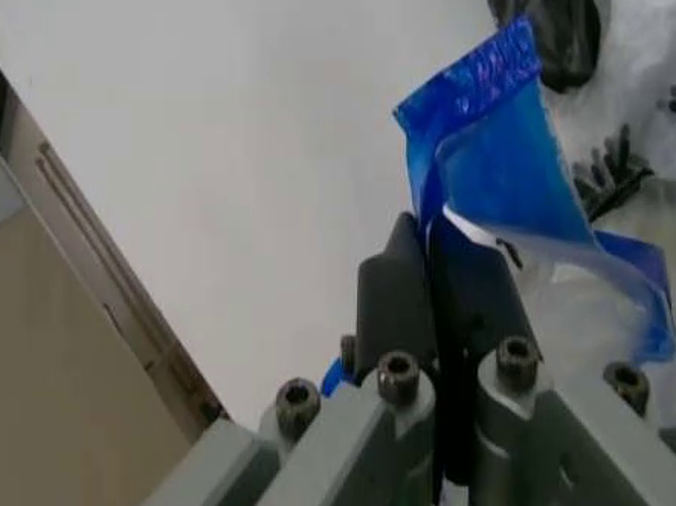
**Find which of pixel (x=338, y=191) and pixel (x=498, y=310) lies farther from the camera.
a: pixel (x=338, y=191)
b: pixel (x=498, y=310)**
a

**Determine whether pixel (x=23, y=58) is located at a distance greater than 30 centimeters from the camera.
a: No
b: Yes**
b

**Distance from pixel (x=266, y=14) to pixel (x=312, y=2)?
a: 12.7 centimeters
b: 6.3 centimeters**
b

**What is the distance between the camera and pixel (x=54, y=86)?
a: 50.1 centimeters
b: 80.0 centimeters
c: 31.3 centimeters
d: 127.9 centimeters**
b

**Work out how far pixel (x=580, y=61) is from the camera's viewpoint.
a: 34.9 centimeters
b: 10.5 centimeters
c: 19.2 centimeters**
a

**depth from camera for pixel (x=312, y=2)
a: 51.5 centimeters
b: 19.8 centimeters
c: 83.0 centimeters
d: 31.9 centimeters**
a

